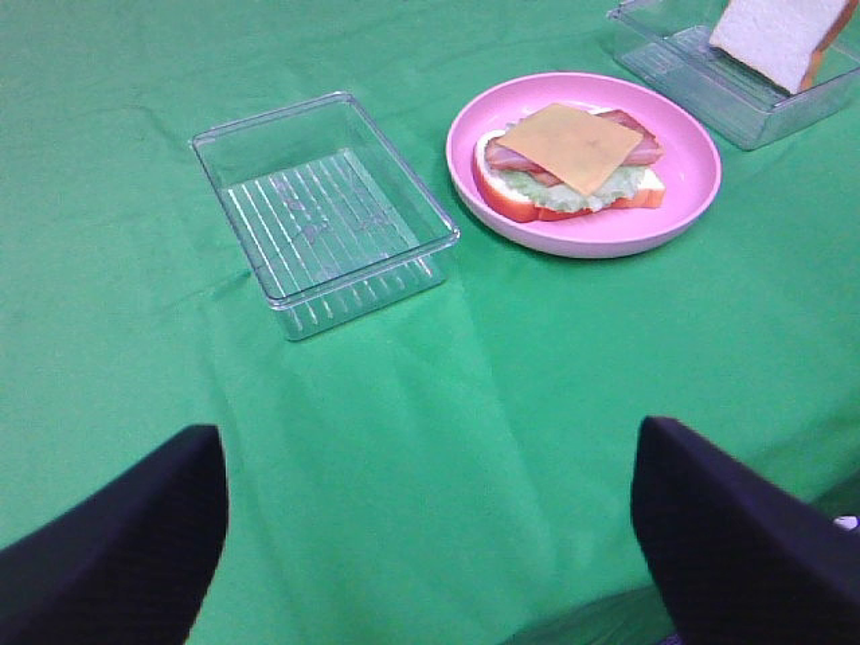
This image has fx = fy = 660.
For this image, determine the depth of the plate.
Estimated at 21.0 in.

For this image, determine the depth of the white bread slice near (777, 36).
Estimated at 24.0 in.

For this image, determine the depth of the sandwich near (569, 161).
Estimated at 19.6 in.

